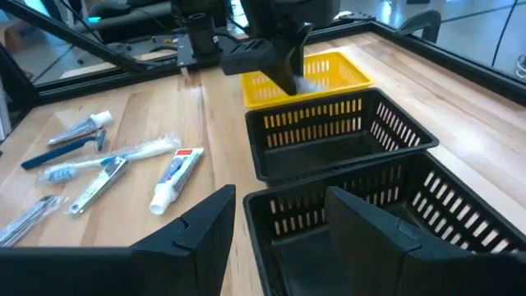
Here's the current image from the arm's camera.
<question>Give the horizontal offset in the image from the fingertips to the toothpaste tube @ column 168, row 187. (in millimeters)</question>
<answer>left by 105 millimeters</answer>
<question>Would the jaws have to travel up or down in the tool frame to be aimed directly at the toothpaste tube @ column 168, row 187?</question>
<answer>down</answer>
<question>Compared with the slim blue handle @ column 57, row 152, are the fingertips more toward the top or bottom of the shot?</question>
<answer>bottom</answer>
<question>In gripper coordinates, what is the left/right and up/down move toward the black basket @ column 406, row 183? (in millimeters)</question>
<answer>right by 114 millimeters, then down by 52 millimeters</answer>
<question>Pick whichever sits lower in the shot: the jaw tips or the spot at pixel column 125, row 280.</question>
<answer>the spot at pixel column 125, row 280</answer>
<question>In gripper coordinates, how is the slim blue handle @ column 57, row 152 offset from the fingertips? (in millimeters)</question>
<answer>left by 296 millimeters, then down by 79 millimeters, then forward by 251 millimeters</answer>
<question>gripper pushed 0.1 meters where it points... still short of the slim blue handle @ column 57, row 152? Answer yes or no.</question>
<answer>yes</answer>
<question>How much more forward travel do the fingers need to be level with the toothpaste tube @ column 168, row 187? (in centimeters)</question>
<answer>around 14.7 centimeters</answer>
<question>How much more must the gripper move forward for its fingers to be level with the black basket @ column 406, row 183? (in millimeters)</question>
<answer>around 108 millimeters</answer>
